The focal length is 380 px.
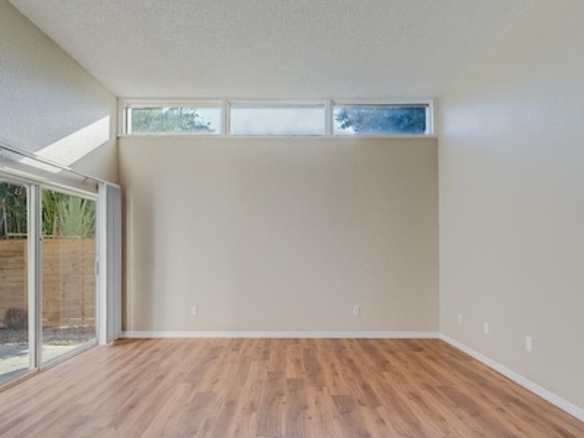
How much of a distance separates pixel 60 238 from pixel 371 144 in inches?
150

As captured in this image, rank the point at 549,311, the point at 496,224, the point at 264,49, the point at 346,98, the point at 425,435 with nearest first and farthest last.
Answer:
the point at 425,435, the point at 549,311, the point at 496,224, the point at 264,49, the point at 346,98

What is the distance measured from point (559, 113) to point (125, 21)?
3712mm

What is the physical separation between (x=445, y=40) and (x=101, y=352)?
16.6 feet

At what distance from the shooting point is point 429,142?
5069mm

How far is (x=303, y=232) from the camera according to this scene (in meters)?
5.22

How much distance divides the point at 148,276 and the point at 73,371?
1649mm

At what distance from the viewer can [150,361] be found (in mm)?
4186

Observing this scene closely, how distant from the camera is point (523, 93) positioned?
3073mm

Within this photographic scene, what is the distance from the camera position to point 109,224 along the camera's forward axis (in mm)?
5248

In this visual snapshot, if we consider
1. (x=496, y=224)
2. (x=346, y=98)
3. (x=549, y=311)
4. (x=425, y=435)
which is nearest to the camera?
(x=425, y=435)

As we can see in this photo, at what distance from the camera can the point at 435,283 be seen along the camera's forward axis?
4866mm

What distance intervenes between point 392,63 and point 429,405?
3479mm

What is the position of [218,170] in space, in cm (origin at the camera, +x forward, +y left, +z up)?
(545, 94, 63)

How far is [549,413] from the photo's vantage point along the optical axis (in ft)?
7.46

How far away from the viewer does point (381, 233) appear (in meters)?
5.07

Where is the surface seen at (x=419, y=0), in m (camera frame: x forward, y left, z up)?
(3.12, -1.06, 1.76)

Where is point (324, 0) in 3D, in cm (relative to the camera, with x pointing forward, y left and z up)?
(323, -30, 174)

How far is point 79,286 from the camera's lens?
4803 millimetres

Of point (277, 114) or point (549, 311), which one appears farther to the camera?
point (277, 114)

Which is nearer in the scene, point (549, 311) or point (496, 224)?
point (549, 311)

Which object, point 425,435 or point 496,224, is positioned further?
point 496,224

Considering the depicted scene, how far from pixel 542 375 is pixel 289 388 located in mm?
2063
